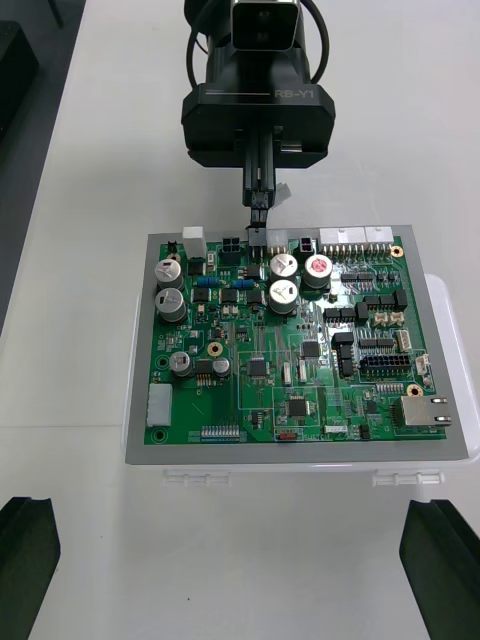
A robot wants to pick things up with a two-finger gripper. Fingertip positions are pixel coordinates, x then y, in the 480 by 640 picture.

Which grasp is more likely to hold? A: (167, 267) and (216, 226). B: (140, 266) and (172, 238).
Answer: A

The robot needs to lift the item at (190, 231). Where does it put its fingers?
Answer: [[198, 223], [200, 274]]

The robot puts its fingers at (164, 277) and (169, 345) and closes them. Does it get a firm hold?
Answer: No

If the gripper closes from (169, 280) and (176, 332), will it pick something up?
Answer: No

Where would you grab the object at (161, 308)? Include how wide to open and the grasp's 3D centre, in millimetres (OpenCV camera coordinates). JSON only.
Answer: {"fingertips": [[131, 303], [216, 315]], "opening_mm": 58, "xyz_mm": [-40, -8, 257]}

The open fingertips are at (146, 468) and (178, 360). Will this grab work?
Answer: No

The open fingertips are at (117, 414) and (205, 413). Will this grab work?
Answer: Yes

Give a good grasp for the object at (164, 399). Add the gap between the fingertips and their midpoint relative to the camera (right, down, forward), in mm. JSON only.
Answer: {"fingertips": [[133, 406], [191, 406]], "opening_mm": 35, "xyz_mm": [-43, 51, 233]}

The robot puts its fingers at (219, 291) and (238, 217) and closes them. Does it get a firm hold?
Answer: Yes

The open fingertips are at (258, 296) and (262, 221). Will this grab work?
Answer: No

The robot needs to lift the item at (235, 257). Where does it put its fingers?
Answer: [[231, 223], [236, 285]]

